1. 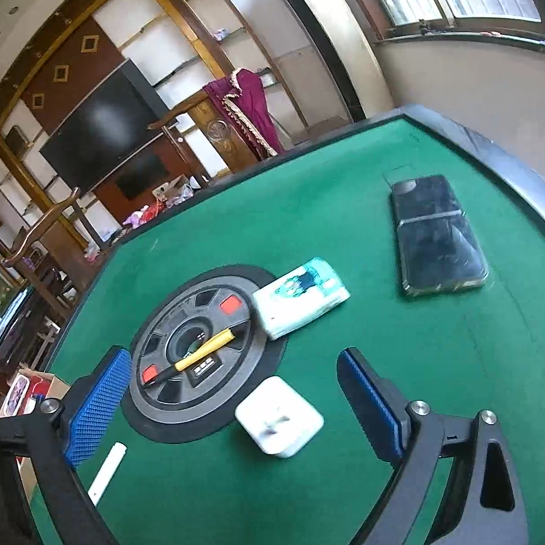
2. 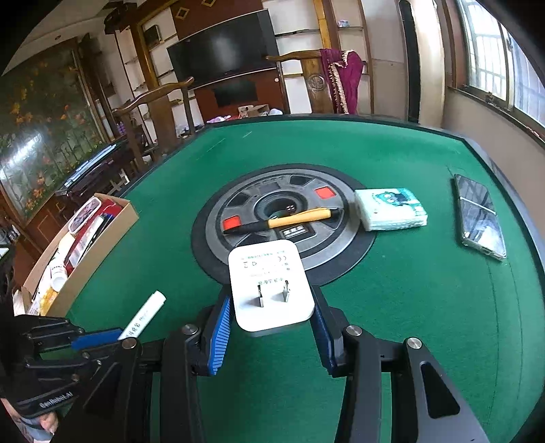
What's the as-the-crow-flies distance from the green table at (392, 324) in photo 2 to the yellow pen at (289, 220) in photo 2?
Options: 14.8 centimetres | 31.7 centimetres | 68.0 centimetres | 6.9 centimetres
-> 14.8 centimetres
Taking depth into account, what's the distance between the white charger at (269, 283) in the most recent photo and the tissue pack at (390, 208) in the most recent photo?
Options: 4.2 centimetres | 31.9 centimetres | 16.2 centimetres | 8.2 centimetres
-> 16.2 centimetres
